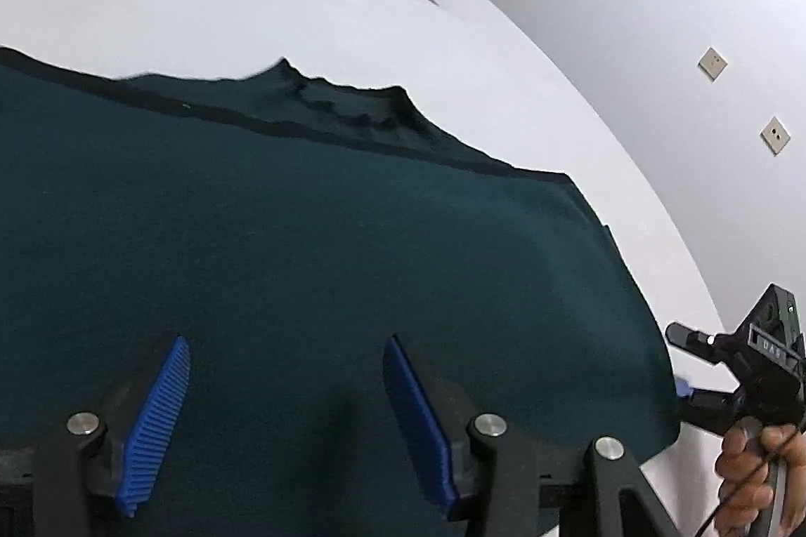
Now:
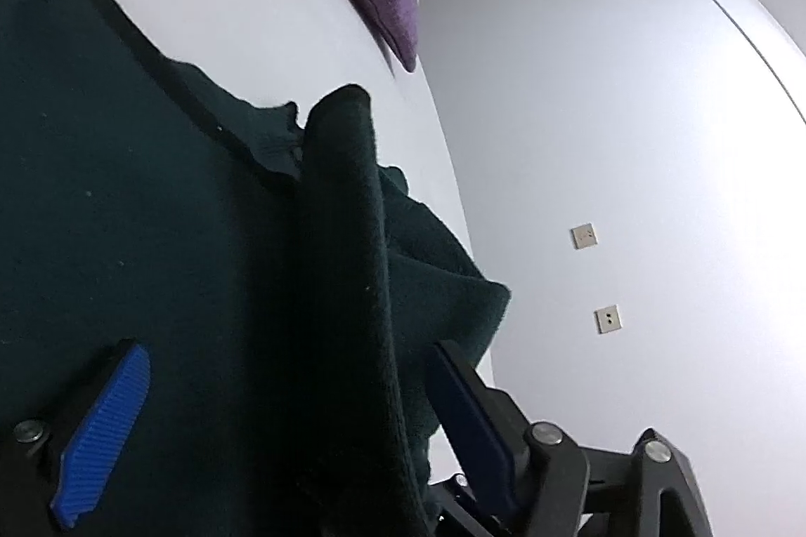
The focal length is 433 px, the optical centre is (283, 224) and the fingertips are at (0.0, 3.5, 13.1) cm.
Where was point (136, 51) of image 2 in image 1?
[83, 87]
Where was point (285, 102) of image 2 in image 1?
[277, 62]
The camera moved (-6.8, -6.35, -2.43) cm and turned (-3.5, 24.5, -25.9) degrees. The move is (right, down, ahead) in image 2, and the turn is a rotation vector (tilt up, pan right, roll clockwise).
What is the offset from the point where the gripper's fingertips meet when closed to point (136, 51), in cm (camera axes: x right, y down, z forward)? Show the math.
Same point in image 1: (83, 87)
Lens distortion: noticeable, but triangulation still works here
With the camera's turn undone = (83, 87) rotated by (3.5, -24.5, 25.9) degrees = (-87, -147)
Disparity in x = -87 − 136 = -223 px
Pixels from centre = -87 − 283 = -370 px
Depth = (focal length × move right − pixels from centre × move ahead) ÷ disparity = (433 × (-6.8) − (-370) × (-2.43)) ÷ (-223) = (-2944.4 − 899.1) ÷ (-223) = -3843.5 ÷ (-223) = 17.2 cm
Right of the camera ≈ -6.5 cm
Down from the camera ≈ -7.7 cm
From the fingertips = (right, down, depth) − fingertips = (-6.5, -7.7, 17.2) − (0.0, 3.5, 13.1) = (-6.5, -11.2, 4.1) cm
Between the fingers? no
